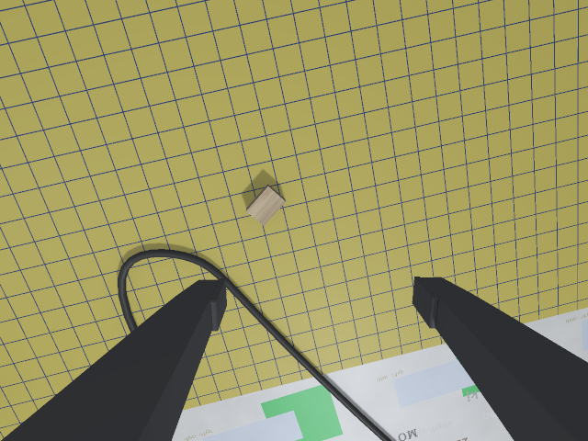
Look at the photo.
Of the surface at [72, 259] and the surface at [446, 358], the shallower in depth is the surface at [72, 259].
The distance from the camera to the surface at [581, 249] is 33.1 centimeters.
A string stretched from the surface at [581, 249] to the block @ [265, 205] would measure 29.8 centimeters.
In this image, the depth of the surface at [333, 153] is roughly 28.7 centimeters.
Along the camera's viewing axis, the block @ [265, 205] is 27.9 centimeters out.
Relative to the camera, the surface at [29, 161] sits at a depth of 26.7 centimeters.
